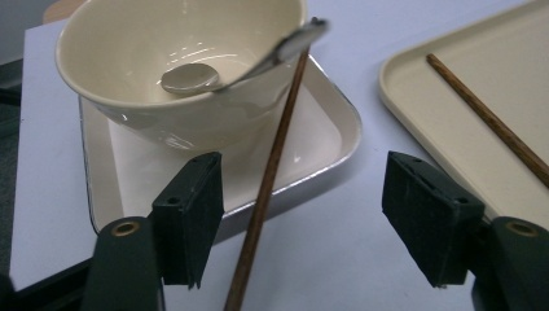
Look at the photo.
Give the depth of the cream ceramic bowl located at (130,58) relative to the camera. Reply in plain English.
The range from the camera to the cream ceramic bowl located at (130,58) is 173 mm.
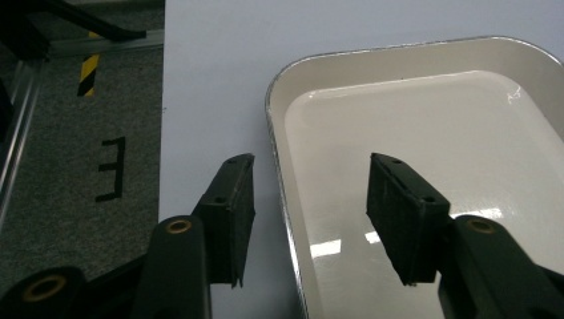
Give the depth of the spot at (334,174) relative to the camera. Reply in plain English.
The range from the camera to the spot at (334,174) is 132 mm.
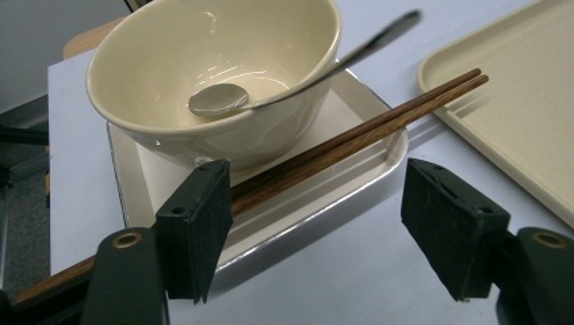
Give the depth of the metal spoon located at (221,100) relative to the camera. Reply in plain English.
The range from the camera to the metal spoon located at (221,100) is 182 mm.
